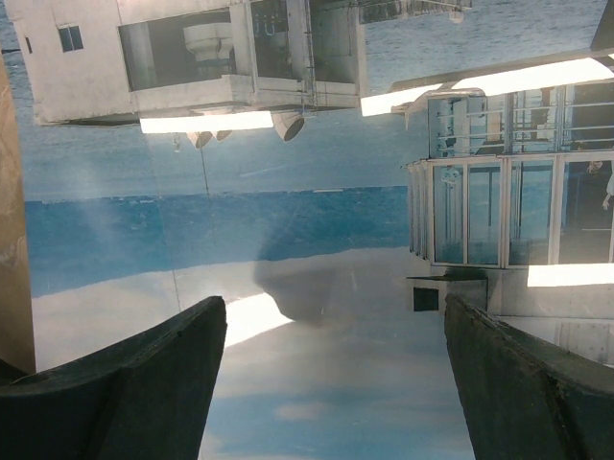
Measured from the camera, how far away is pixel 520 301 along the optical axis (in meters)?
0.139

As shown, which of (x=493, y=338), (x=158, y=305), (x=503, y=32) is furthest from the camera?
(x=158, y=305)

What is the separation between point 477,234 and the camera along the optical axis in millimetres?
139

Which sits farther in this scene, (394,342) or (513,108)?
(394,342)

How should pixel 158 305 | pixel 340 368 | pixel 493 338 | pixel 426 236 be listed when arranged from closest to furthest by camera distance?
pixel 493 338 → pixel 426 236 → pixel 340 368 → pixel 158 305

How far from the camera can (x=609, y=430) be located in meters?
0.055

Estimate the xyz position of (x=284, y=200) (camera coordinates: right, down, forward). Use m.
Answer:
(-0.008, -0.011, 0.160)

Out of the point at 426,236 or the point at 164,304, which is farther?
the point at 164,304

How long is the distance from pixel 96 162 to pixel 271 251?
0.085m

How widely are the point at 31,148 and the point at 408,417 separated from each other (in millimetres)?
198

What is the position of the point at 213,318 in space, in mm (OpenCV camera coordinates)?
(-29, 28, 133)

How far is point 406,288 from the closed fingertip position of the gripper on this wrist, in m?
0.028

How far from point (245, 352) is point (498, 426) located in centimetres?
11.2

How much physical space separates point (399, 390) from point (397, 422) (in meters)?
0.015

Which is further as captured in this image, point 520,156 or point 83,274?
point 83,274

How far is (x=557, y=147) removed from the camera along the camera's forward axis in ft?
0.411

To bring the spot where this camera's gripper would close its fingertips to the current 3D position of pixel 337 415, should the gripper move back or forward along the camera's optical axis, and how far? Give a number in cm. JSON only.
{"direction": "forward", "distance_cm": 2.6}

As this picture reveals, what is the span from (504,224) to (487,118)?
0.117 feet

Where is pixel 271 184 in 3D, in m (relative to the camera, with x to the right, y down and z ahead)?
(-0.013, -0.017, 0.160)

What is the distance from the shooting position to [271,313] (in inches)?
6.78

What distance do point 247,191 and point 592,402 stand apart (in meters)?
0.131

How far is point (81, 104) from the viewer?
0.178 meters

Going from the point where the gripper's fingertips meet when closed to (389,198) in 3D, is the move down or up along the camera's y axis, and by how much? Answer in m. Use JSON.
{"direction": "up", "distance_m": 0.039}

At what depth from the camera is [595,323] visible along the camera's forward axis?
133 millimetres

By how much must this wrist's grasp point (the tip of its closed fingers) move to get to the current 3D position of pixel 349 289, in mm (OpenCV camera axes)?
(7, -5, 12)

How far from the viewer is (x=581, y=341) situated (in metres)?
0.136

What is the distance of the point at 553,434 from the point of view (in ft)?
0.229
